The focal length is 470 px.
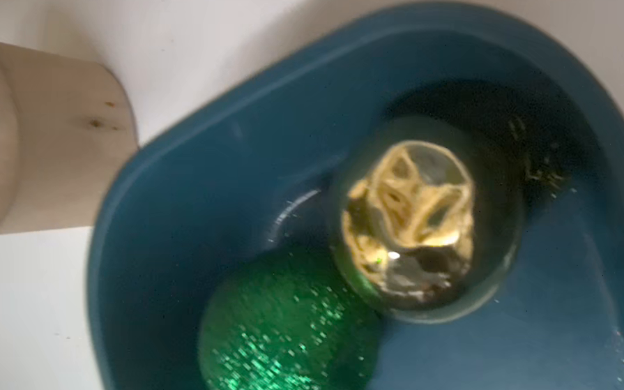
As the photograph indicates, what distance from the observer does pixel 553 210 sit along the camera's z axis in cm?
14.1

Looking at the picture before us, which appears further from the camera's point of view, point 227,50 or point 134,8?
point 134,8

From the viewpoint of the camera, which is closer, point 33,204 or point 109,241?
point 109,241

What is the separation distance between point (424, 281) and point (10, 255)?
268 millimetres

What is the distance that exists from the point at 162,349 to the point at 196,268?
1.12 inches

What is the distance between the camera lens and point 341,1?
7.23 inches

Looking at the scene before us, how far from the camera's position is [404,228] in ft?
0.403

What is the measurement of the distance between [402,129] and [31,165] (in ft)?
0.520

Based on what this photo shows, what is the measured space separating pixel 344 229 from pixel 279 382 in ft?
0.169

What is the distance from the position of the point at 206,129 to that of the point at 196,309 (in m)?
0.076

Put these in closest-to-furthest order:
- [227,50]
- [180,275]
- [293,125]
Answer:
1. [293,125]
2. [180,275]
3. [227,50]

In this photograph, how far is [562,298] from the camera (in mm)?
139

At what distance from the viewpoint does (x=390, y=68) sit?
0.401ft

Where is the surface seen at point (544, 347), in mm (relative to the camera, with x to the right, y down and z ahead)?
(79, 48, 143)

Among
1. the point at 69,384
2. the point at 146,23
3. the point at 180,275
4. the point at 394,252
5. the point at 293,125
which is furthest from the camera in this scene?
the point at 69,384

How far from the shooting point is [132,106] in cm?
24.9

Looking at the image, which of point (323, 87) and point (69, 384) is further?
point (69, 384)

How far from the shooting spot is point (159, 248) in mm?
175

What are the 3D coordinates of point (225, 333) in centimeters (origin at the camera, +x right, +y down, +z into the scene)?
(-2.6, 4.2, 15.8)

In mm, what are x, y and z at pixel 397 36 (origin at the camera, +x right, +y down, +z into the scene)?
(20, -33, 107)

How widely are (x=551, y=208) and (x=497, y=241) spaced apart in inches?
1.37

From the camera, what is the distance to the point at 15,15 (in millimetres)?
291

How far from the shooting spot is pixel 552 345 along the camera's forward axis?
14.2cm
